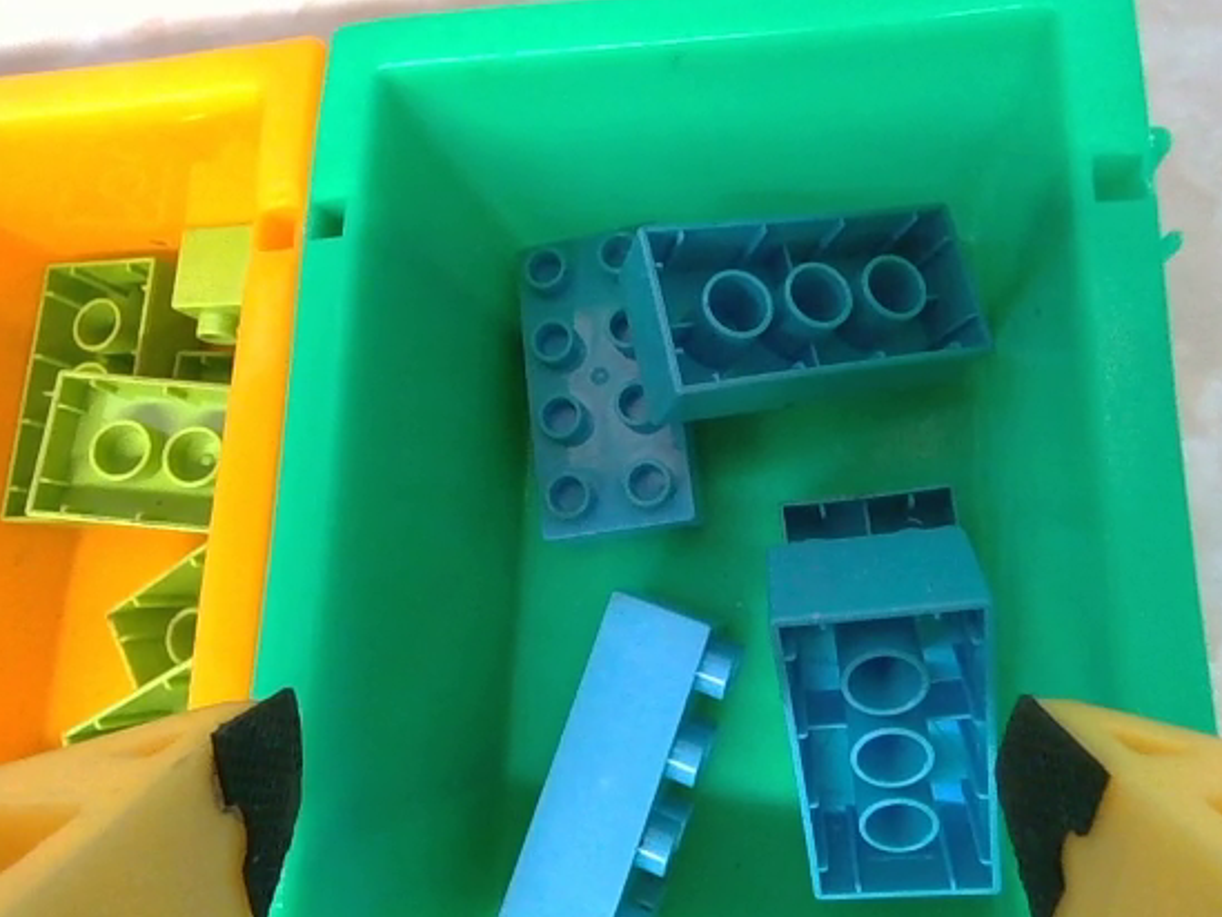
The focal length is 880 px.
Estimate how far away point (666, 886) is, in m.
0.174
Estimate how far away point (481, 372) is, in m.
0.175
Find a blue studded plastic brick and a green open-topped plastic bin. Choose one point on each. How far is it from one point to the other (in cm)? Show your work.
Blue studded plastic brick: pixel (613, 806), depth ≈ 14.9 cm
Green open-topped plastic bin: pixel (486, 136), depth ≈ 15.3 cm
Offset across the image ≈ 11.8 cm
Depth offset = 15.3 − 14.9 = 0.4 cm
Total distance = √(offset across the image² + depth offset²) = √(11.8² + 0.4²) = 11.8 cm
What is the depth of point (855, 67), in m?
0.130
